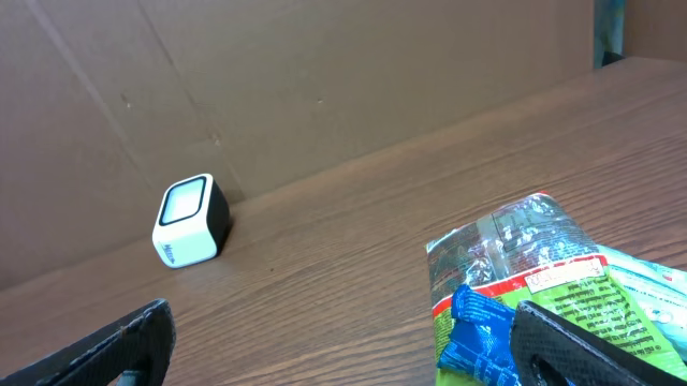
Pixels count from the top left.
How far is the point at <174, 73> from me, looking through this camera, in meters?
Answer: 0.548
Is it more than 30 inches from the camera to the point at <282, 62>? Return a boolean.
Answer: false
